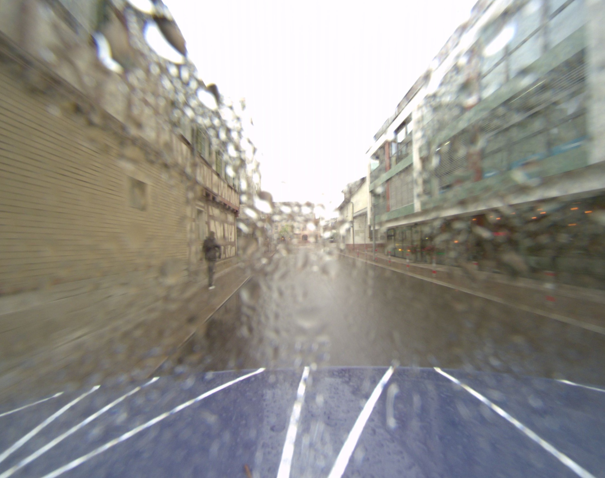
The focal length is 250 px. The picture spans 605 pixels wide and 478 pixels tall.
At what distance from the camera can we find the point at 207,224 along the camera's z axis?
416 inches

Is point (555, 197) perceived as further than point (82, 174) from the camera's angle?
Yes

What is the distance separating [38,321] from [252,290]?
5.33m

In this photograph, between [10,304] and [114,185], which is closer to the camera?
[10,304]

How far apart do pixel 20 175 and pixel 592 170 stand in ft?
34.6

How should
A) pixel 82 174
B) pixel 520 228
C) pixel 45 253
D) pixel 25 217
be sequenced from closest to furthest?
pixel 25 217 < pixel 45 253 < pixel 82 174 < pixel 520 228

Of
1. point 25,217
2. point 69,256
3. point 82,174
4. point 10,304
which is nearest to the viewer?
point 10,304

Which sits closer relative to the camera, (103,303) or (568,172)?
(103,303)

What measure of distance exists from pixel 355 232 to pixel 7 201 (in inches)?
1041

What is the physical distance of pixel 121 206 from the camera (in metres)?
5.03

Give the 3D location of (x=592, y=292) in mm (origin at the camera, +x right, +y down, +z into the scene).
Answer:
(8039, 1481, 6793)

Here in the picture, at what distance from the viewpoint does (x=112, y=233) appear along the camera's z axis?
4766mm

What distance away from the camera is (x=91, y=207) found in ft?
14.0

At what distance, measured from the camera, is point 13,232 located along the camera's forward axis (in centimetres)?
306

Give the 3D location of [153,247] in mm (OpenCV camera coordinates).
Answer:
(-3560, 195, 6127)

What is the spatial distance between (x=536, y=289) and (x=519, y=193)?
9.75 feet

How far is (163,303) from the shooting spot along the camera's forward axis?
639 cm

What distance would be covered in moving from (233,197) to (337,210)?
25716mm

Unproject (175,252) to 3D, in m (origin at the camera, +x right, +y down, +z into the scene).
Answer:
(-3.62, 0.40, 7.33)

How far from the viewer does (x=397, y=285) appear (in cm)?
846

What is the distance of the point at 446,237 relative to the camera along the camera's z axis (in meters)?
13.4

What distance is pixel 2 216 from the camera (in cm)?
296

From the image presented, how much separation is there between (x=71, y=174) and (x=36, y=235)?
1.10 m
